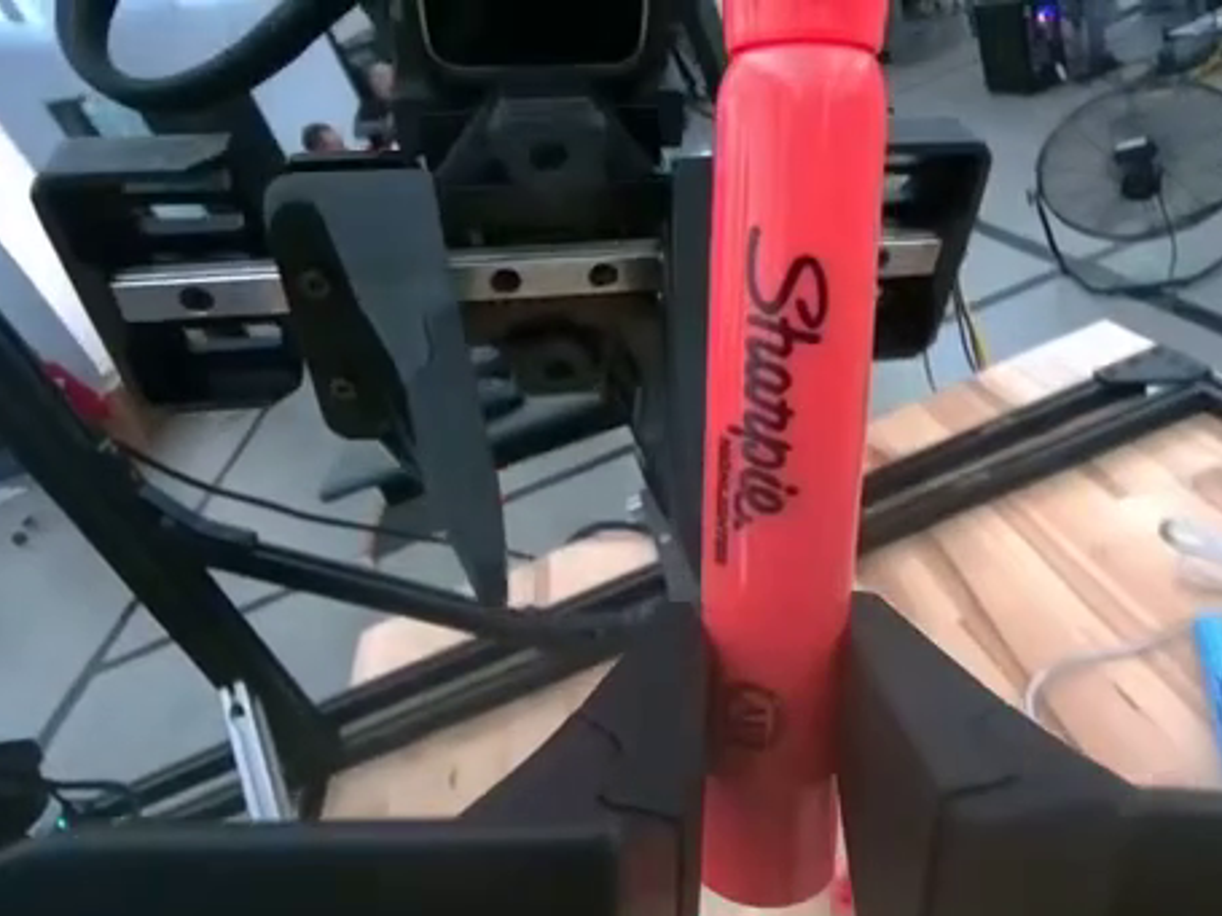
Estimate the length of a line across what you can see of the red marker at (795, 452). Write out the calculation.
Actual size ≈ 1.6 cm
Edges: (706, 450), (864, 455)
Apparent size = √((864 - 706)² + (455 - 450)²) = 158 px
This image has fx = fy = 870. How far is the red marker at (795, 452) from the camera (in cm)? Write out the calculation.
Distance = focal length × actual size / apparent size = 870 × 1.6 / 158 = 8.8 cm
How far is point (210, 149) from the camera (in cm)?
15.9
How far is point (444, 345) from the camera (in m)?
0.148
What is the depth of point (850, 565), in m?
0.094
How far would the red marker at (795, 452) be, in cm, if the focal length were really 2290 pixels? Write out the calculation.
Distance = focal length × actual size / apparent size = 2290 × 1.6 / 158 = 23.2 cm
